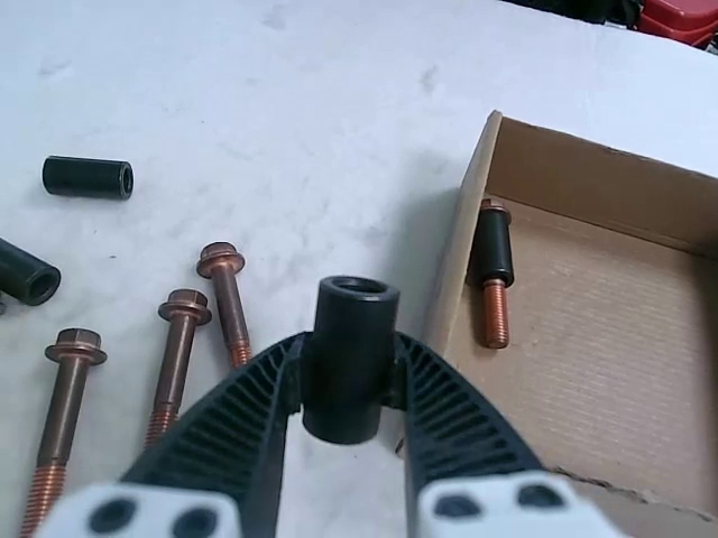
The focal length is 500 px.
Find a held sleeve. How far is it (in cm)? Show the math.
Location: (353, 315)
Endpoints: (348, 444), (350, 276)
Apparent size = sqrt((350 - 348)**2 + (444 - 276)**2) = 168 px
Actual size ~ 4.2 cm
Distance = focal length * actual size / apparent size = 500 * 4.2 / 168 = 12.5 cm
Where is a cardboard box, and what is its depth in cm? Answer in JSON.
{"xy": [628, 191], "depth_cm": 24.5}
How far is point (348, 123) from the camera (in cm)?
29.8
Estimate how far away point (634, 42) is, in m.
0.39
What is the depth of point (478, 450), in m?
0.09
